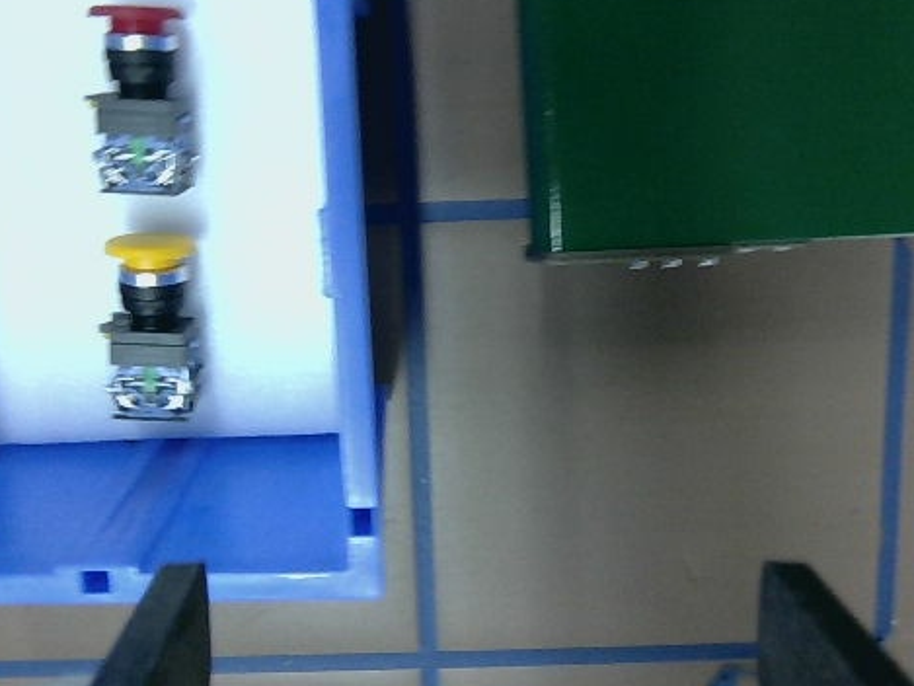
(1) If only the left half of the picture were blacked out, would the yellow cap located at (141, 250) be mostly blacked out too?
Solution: yes
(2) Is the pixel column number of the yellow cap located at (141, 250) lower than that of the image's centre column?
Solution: yes
